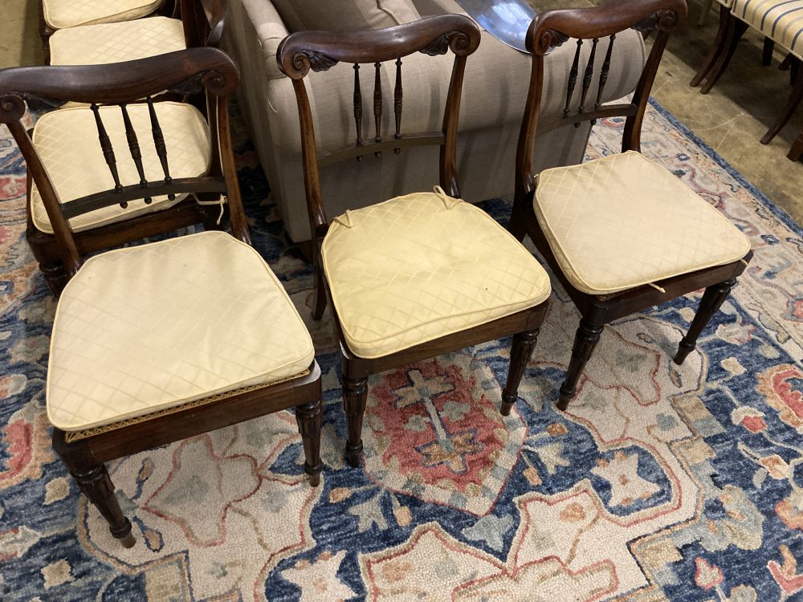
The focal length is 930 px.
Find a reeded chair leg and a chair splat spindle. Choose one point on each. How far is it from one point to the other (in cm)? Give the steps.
Reeded chair leg: at (94, 486), depth ≈ 164.3 cm
Chair splat spindle: at (160, 144), depth ≈ 167.3 cm
Offset across the image ≈ 62.0 cm
Depth offset = 167.3 - 164.3 = 3.0 cm
Distance = √(offset across the image² + depth offset²) = √(62.0² + 3.0²) = 62.1 cm
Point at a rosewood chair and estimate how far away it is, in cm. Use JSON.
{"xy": [412, 236], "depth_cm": 185.7}
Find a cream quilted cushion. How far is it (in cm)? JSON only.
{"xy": [169, 330], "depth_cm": 164.4}
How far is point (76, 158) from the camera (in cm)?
192.2
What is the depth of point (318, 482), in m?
1.937
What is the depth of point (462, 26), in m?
1.752
